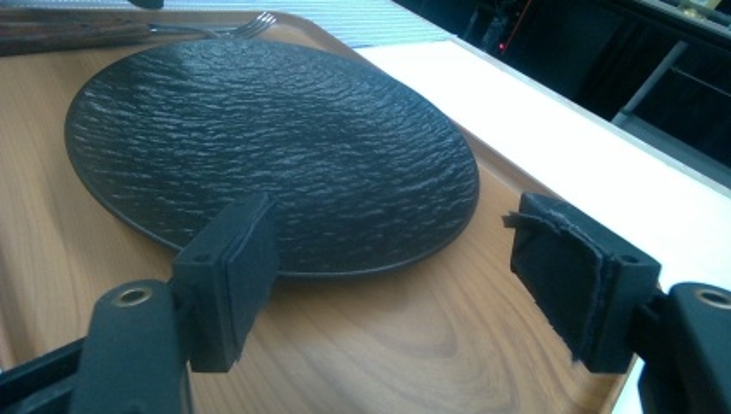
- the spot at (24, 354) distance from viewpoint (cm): 11
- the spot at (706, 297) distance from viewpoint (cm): 6
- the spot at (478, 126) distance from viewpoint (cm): 32
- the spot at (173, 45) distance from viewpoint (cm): 23
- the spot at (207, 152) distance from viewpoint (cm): 18
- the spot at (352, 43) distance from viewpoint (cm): 39
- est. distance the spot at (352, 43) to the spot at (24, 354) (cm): 36
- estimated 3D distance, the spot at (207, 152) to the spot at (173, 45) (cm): 9
